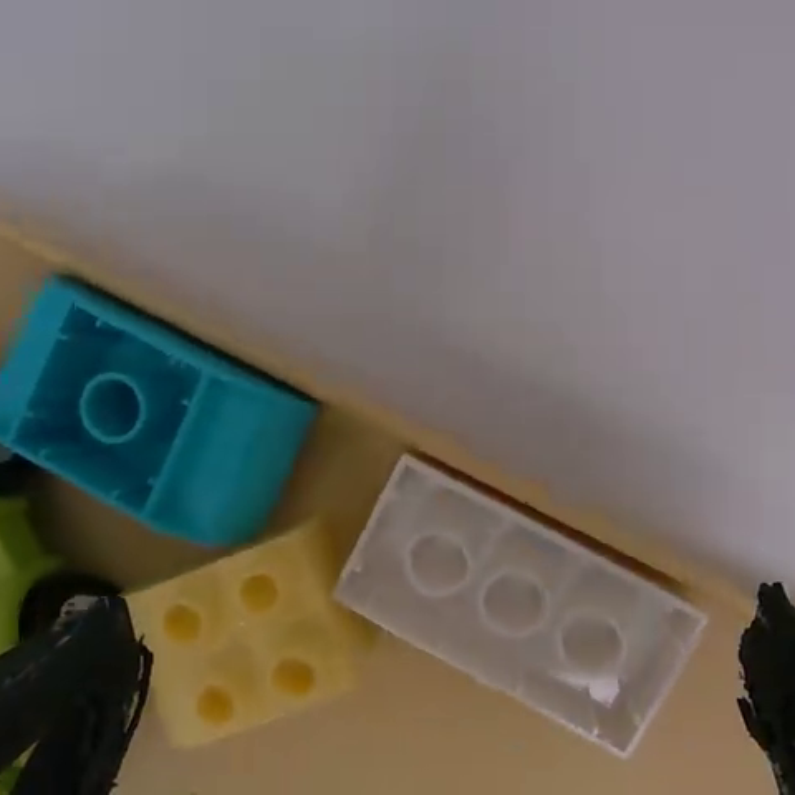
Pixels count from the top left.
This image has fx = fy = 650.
Please estimate the real-world length of the teal brick seen at (146, 416), taking its longest visible dimension.
[a] 1.2 inches [b] 2.3 inches
-> b
Find the distance between the teal brick seen at (146, 416) and the camera.
[a] 16.1 inches [b] 4.7 inches [c] 8.7 inches [d] 29.8 inches
-> b
Depth to the white brick seen at (519, 602), please.
[a] 2.4 inches [b] 4.9 inches
-> b
depth from camera for the yellow brick seen at (239, 633)
[a] 7.5 inches [b] 4.7 inches
-> b
0.59 inches of clearance, enough for the teal brick seen at (146, 416)?
[a] Yes [b] No
-> b
